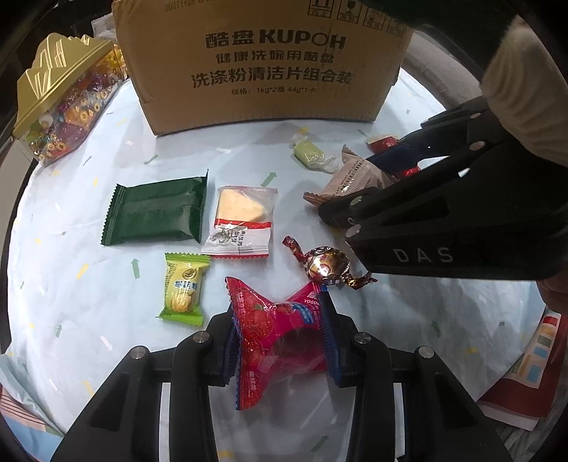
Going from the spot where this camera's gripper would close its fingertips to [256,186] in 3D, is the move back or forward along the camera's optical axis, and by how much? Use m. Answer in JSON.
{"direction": "forward", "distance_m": 0.028}

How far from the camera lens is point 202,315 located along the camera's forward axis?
0.12 m

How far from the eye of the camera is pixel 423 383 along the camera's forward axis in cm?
4.9

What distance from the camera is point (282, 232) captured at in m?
0.15

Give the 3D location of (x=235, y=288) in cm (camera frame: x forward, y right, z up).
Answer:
(9.0, -2.0, -2.0)

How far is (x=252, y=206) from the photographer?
14.4cm

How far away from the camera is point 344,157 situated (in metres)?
0.15

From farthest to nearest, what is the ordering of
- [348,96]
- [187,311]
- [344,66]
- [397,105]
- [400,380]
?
[397,105] → [348,96] → [344,66] → [187,311] → [400,380]

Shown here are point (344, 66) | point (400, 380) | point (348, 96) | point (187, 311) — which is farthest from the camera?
point (348, 96)

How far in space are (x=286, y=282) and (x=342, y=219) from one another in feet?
0.17

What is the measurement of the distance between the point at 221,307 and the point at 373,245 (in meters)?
0.10

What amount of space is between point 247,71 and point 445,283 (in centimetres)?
23.0

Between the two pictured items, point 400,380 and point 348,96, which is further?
point 348,96

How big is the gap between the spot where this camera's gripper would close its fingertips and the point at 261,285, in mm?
14

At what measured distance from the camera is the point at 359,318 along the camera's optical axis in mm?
127

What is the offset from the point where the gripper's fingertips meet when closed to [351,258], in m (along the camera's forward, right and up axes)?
(0.011, 0.048, 0.023)

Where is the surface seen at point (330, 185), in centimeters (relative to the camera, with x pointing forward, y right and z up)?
(13.9, 3.2, 3.7)

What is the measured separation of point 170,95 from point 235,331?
0.598 feet

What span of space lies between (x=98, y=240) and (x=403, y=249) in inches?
7.97

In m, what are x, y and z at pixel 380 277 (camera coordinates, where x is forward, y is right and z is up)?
(0.137, 0.067, -0.025)

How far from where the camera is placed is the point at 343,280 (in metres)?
0.13

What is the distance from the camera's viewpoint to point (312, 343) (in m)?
0.10

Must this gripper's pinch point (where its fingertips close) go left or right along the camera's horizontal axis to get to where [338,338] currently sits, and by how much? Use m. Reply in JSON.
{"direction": "right", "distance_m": 0.023}

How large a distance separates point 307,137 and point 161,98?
0.14 metres

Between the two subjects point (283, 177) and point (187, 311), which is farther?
point (283, 177)

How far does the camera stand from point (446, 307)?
0.13 m

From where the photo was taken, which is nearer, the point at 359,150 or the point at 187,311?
the point at 187,311
